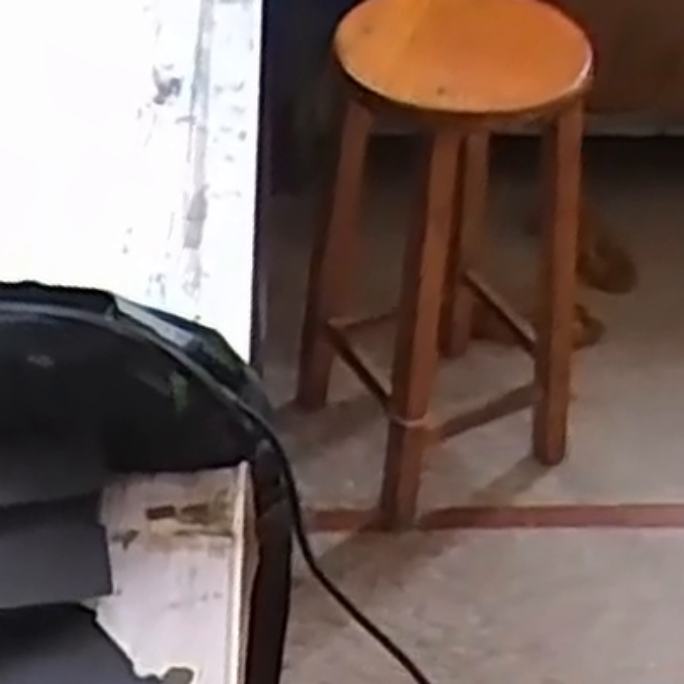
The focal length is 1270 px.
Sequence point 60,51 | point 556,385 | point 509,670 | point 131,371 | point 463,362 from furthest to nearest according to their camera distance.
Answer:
point 463,362 → point 556,385 → point 509,670 → point 60,51 → point 131,371

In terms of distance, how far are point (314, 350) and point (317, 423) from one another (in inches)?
5.01

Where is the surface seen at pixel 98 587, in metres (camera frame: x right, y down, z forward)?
(-0.128, 0.129, 0.663)

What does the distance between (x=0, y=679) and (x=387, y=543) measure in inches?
42.47

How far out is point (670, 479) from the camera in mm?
1820

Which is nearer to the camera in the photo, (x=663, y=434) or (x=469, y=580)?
(x=469, y=580)

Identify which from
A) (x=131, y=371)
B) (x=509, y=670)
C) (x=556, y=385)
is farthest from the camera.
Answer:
(x=556, y=385)

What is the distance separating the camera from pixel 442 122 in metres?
1.317

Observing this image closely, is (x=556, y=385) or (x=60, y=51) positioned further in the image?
(x=556, y=385)

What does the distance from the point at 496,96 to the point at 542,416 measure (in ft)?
1.834

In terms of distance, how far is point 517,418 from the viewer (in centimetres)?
173.1

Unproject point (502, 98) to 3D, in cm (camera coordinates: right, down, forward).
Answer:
(16.7, -25.3, 133.7)

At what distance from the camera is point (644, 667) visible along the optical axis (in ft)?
5.051

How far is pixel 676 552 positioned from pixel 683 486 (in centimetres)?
13.8

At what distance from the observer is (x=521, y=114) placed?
1.369 m

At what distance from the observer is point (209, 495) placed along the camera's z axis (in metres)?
0.731

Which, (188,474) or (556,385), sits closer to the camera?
(188,474)

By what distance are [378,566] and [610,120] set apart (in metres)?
0.951

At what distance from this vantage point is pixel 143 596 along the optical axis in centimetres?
67.3

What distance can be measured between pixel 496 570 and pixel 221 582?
1.043m

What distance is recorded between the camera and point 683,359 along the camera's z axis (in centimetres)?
195.4

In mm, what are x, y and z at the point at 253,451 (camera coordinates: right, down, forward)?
(-51, 63, 723)

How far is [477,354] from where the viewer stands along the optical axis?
1943mm
